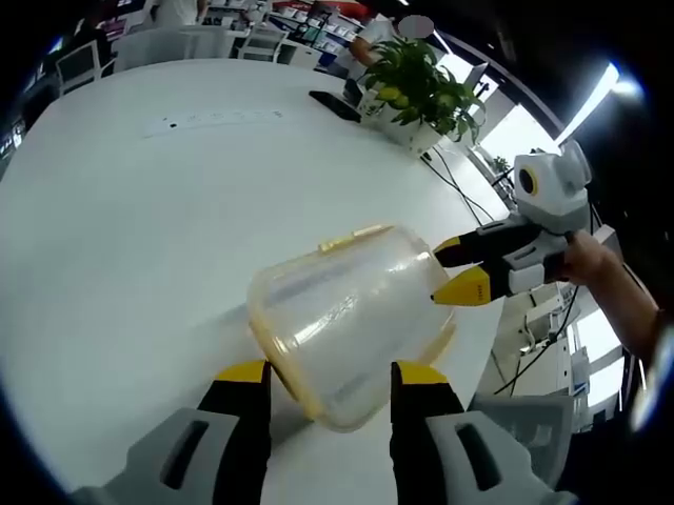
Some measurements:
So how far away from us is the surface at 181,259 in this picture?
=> ~16.5 cm
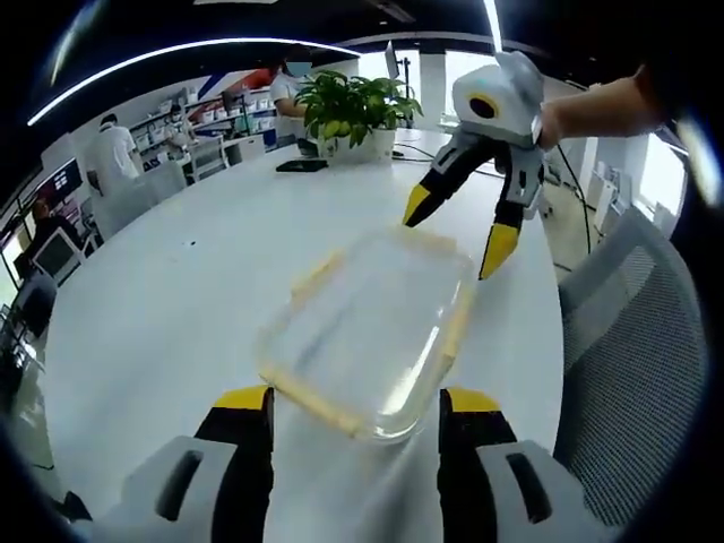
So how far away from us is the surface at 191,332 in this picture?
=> ~22.3 cm
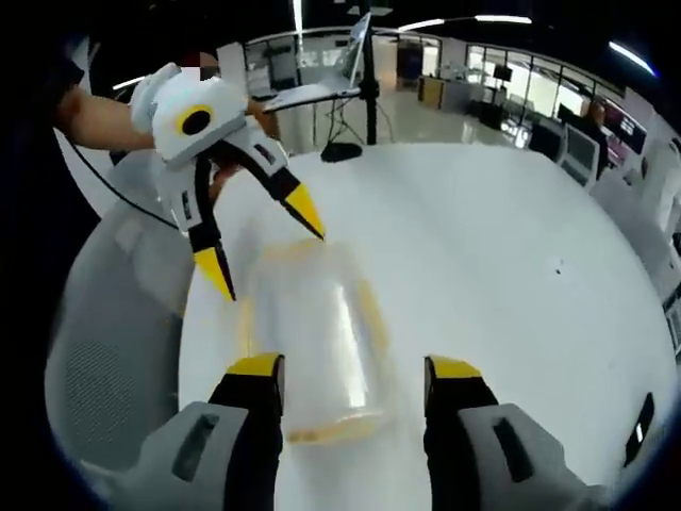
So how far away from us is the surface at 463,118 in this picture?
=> ~349.0 cm
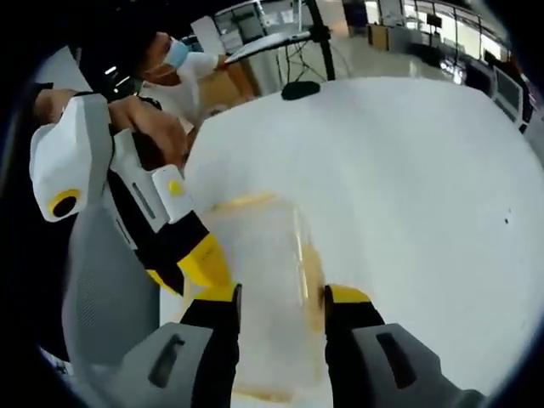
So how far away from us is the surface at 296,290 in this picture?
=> ~17.9 cm
